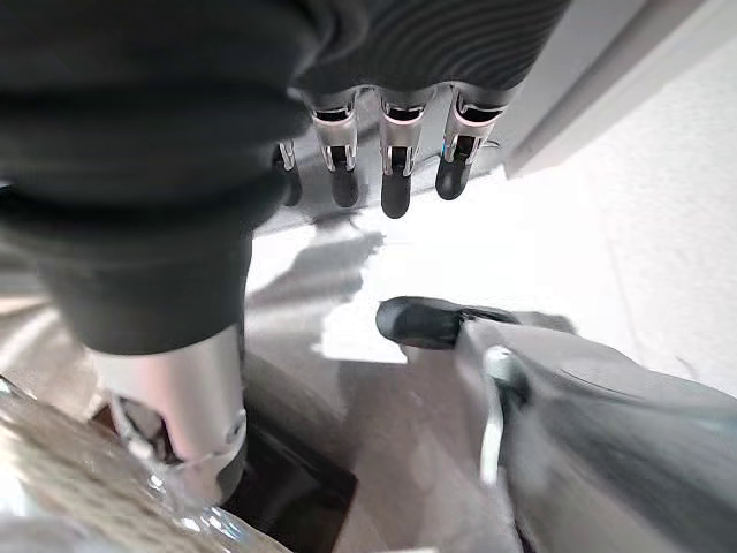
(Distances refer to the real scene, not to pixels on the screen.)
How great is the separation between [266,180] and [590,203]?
1.959ft

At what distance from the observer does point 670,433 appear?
0.118 m

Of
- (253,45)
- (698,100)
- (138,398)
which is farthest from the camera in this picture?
(698,100)

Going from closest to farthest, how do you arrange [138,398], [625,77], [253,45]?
[253,45]
[138,398]
[625,77]

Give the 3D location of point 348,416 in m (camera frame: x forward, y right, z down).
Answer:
(0.590, -0.004, 0.199)

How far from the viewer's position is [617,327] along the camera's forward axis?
530mm

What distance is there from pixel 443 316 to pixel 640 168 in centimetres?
34.5

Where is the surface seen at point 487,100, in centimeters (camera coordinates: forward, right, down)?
(10.3, 3.9, -5.5)

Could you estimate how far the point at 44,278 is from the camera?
56mm

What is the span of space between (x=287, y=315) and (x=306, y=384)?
0.119 meters

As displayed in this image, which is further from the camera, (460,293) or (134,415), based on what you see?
(460,293)

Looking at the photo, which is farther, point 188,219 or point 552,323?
point 552,323

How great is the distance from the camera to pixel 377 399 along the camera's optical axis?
0.584 meters

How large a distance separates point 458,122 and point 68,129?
123mm

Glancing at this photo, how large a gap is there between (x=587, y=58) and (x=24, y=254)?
0.284m

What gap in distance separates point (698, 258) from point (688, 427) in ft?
1.820

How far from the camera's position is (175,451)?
0.080 metres

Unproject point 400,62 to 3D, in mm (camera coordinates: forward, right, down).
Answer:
(72, 10, -45)

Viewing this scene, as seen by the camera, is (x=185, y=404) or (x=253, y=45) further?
(x=185, y=404)

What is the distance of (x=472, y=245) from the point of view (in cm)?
55.8

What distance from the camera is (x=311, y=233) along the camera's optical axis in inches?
23.36

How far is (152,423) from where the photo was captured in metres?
0.075

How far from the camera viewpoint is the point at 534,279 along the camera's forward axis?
54.4 centimetres
